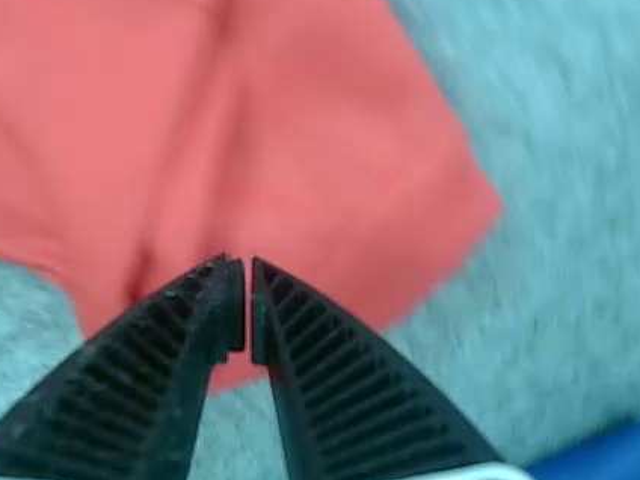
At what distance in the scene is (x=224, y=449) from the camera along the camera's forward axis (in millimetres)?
208

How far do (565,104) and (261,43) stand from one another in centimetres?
8.3

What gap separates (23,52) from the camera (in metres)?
0.154

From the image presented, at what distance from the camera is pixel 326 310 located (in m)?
0.117

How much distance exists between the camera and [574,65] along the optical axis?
0.593 ft

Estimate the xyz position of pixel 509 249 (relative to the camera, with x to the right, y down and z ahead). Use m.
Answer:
(0.054, 0.003, 0.199)

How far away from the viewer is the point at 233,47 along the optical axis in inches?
6.37

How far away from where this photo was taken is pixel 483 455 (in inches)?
3.46

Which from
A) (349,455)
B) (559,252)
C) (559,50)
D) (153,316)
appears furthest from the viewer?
(559,252)

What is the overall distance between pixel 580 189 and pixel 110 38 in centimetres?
13.2

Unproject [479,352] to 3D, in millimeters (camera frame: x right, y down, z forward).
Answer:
(47, 33, 211)

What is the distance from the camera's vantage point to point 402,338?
20.4cm

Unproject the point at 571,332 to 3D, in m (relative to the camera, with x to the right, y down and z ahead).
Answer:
(0.075, 0.027, 0.213)

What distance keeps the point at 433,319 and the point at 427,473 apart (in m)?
0.121

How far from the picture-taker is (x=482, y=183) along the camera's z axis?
0.177 metres

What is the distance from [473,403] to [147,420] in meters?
0.146

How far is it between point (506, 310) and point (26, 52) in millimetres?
148

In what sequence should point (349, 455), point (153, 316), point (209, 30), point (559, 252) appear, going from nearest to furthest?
point (349, 455)
point (153, 316)
point (209, 30)
point (559, 252)

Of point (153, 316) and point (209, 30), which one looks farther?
point (209, 30)

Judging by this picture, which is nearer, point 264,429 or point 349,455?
point 349,455

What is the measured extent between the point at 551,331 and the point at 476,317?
2.5 cm

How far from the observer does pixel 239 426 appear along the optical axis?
0.206m

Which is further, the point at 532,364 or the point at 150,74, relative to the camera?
the point at 532,364
